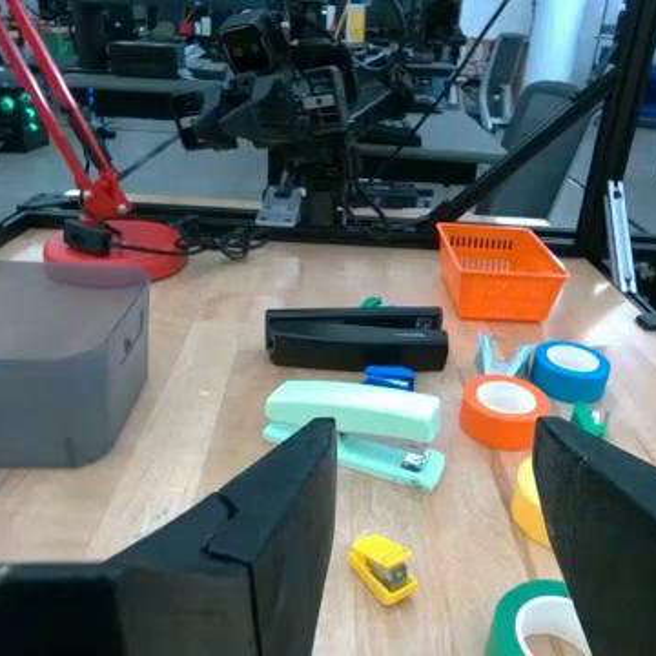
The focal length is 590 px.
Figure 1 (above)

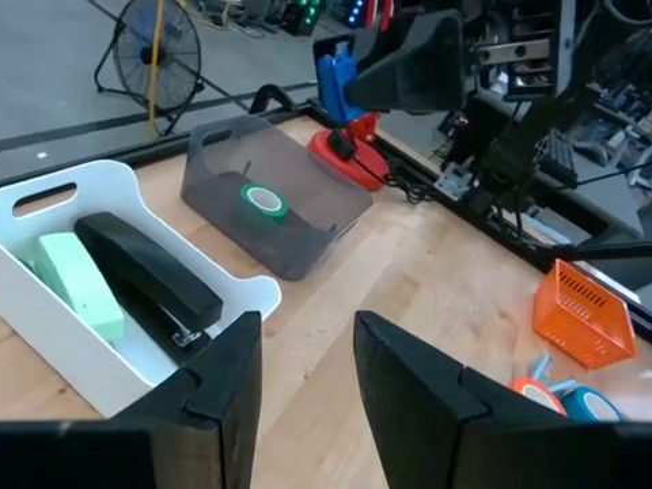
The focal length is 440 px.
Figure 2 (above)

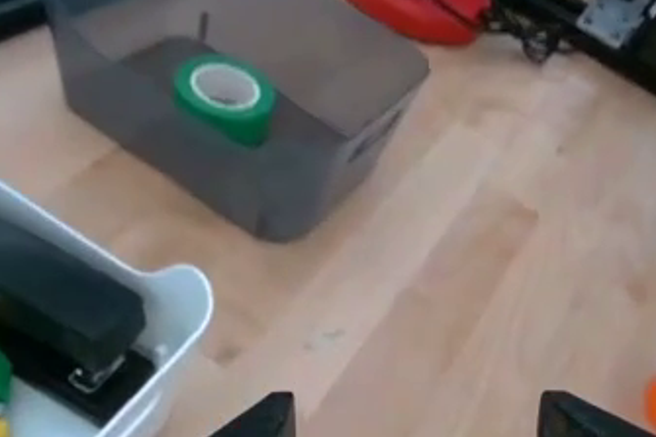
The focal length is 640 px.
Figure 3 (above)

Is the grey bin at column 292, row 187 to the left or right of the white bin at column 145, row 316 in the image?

right

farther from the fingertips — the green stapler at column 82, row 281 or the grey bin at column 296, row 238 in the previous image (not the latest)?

the grey bin

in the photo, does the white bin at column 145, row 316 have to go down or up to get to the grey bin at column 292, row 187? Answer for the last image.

up

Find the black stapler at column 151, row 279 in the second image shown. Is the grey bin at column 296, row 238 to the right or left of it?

right

